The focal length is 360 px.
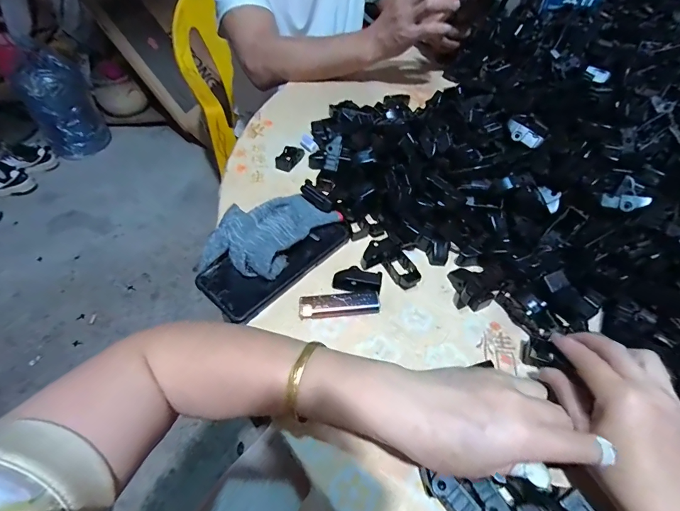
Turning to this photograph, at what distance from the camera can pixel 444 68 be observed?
725 millimetres

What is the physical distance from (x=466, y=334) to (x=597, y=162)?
242 millimetres

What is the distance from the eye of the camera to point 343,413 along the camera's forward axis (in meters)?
0.232

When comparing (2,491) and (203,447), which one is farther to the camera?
(203,447)

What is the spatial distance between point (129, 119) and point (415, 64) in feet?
6.449

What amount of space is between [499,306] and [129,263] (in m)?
1.456

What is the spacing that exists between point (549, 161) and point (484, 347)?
0.214 metres

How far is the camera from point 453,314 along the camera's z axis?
1.198 feet

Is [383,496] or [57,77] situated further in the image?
[57,77]

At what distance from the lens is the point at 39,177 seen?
6.134ft

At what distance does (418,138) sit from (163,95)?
191.6cm

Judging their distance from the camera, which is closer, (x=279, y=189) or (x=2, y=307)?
(x=279, y=189)

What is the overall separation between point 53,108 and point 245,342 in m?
2.193

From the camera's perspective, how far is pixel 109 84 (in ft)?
6.577

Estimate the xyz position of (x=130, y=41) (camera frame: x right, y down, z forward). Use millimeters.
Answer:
(-1142, -1163, 1969)

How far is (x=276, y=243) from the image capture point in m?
0.366

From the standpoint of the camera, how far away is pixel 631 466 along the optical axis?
22.6cm

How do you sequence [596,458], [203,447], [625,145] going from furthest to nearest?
[203,447]
[625,145]
[596,458]

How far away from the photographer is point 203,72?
190.1cm

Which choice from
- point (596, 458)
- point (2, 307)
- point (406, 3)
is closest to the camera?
point (596, 458)

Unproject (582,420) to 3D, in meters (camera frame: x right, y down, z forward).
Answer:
(0.178, 0.121, 0.264)

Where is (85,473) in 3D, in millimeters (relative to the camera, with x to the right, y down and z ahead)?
(-141, 121, 201)

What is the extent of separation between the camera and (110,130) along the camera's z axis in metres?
2.045
